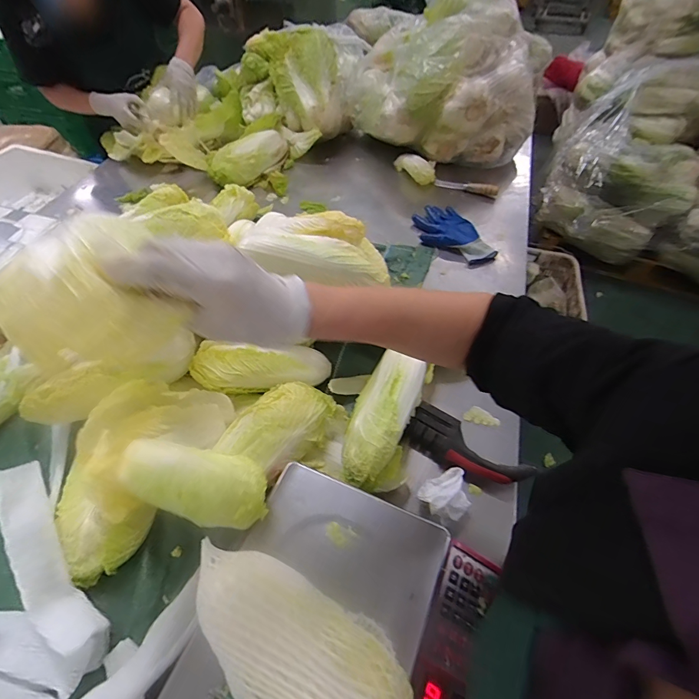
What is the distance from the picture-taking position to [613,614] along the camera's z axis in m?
0.21

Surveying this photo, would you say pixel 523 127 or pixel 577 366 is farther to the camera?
pixel 523 127

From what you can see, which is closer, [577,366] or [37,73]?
[577,366]

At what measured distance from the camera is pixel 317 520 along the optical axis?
46.0 centimetres

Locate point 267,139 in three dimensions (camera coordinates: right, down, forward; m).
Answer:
(-0.242, -0.624, 1.130)

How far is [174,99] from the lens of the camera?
1.16m

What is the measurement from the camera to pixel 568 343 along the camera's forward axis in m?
0.30

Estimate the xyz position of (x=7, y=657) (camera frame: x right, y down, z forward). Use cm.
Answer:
(-39.5, 35.6, 44.0)

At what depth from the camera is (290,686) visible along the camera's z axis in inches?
12.19

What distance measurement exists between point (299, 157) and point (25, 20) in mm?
711

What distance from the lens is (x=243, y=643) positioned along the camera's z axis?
32.9 centimetres

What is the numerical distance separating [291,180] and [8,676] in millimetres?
1222

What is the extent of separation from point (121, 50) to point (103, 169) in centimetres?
38.0

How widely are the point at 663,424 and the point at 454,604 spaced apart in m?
0.33

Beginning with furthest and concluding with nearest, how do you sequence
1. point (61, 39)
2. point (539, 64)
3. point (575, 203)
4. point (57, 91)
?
point (539, 64)
point (575, 203)
point (57, 91)
point (61, 39)

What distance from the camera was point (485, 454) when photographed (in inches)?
25.57

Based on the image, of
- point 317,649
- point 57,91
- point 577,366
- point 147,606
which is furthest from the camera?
point 57,91

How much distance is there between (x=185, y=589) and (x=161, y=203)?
727 mm

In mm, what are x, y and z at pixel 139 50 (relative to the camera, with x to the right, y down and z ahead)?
(-665, -947, 1207)

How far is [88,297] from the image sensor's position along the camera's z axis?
215 mm

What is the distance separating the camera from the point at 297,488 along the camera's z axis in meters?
0.48

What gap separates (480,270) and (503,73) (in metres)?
0.55
